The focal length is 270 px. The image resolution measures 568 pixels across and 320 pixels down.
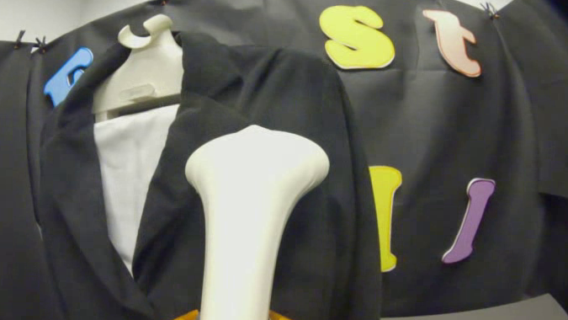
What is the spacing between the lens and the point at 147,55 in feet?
0.90

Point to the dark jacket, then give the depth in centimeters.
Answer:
(245, 109), 23.7 centimeters

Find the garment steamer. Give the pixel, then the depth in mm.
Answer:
(245, 251), 115 mm

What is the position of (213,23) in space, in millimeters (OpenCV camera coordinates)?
(-178, -474, 682)

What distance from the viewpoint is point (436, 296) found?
0.61 meters

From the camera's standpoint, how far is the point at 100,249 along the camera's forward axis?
0.21 m

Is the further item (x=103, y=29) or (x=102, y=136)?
(x=103, y=29)

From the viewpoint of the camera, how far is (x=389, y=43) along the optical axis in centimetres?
63.3

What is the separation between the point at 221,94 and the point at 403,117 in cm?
53.5

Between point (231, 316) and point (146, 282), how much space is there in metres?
0.19

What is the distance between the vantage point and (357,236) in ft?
0.83

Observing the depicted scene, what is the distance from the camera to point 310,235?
228 millimetres

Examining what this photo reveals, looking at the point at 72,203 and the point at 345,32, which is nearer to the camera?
the point at 72,203

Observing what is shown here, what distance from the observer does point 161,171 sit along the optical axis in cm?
21.6

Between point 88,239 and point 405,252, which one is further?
point 405,252

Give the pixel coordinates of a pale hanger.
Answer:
(144, 71)

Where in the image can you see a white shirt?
[131,168]

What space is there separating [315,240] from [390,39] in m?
0.68

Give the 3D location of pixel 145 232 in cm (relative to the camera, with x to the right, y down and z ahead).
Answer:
(-12.7, 7.4, 21.6)

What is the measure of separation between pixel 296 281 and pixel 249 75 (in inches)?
8.86

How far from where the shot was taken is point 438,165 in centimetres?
62.6
